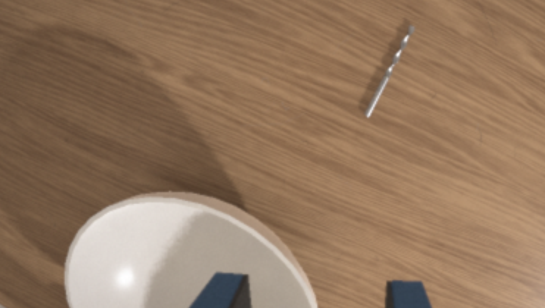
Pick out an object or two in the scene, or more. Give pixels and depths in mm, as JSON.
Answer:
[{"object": "bowl", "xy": [169, 267], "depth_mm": 326}]

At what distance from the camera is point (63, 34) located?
11.40 inches

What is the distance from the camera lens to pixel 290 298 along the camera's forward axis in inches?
11.74

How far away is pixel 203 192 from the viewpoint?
12.04 inches

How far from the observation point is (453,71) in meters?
0.25

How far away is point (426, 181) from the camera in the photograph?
27.5 cm

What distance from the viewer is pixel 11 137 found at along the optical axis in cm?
32.3

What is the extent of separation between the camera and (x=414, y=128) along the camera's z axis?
267 millimetres
